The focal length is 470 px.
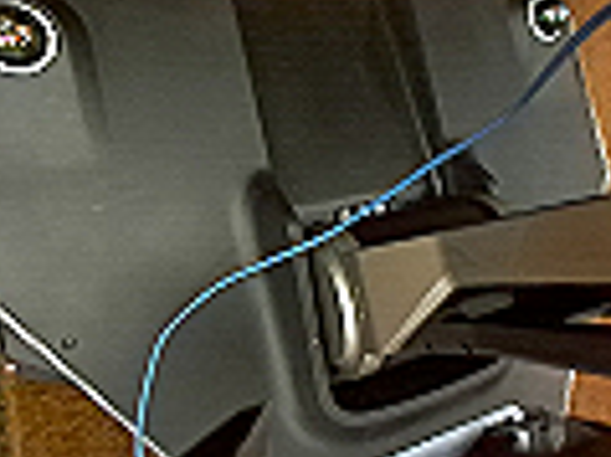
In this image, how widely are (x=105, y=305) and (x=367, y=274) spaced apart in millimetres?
201

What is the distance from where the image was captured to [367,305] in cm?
32.4

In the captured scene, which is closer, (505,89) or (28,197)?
(28,197)

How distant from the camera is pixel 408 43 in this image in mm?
493

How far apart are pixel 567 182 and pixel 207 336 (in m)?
0.43

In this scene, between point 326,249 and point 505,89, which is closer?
point 326,249

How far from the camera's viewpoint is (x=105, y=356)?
360mm

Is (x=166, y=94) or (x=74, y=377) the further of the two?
(x=166, y=94)

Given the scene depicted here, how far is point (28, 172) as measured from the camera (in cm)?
36.1

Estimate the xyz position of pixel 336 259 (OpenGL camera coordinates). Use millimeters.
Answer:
(23, -23, -345)

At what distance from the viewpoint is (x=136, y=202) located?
38.0cm

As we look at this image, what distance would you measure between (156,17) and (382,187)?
256 millimetres

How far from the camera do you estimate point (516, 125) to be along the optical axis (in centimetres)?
50.3

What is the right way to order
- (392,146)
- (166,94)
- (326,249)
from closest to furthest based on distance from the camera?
(326,249)
(166,94)
(392,146)

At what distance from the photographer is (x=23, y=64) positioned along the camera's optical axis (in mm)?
361

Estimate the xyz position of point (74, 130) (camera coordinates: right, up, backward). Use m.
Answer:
(-0.179, 0.076, -0.373)

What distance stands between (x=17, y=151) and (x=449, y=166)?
383 mm

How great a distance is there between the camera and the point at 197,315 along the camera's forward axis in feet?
1.24

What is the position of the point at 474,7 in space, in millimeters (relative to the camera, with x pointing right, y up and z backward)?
(189, 246, -507)

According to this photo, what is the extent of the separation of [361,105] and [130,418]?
354mm

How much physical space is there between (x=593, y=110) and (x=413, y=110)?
0.23 m

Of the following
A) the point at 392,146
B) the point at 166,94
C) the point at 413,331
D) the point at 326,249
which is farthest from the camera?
the point at 392,146

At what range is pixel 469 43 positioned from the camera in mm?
499
